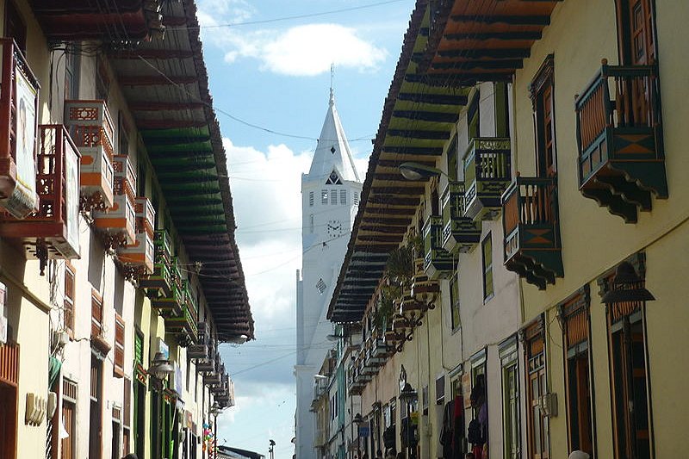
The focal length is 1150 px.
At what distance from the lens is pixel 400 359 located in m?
32.4

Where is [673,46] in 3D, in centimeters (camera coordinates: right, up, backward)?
(295, 164, -1027)

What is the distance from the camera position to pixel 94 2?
1240 centimetres

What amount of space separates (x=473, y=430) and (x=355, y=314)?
25.3m

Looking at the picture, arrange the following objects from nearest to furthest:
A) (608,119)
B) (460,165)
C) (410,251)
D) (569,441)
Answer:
(608,119) → (569,441) → (460,165) → (410,251)

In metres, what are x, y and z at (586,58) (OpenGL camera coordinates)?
(2.78, 1.96, -13.18)

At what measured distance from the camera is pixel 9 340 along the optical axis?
37.7 ft

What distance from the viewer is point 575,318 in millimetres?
14086

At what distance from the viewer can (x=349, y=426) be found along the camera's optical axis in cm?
5009

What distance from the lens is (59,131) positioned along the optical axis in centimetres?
1134

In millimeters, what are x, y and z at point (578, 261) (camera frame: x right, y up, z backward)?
(2806, -382, -13758)

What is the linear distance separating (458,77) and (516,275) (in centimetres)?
305

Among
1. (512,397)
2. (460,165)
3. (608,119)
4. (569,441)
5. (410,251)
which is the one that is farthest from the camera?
(410,251)

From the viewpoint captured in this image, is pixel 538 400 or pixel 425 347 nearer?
pixel 538 400

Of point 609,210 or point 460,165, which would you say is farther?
point 460,165

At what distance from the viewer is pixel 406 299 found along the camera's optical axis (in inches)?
1067

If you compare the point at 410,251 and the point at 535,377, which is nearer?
the point at 535,377

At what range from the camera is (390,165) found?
2377 centimetres

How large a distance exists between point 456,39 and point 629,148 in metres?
5.29

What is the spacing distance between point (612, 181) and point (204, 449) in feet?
117

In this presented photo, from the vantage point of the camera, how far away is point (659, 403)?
35.6ft

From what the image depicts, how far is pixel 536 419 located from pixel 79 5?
8.57 metres

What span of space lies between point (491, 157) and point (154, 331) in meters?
10.5
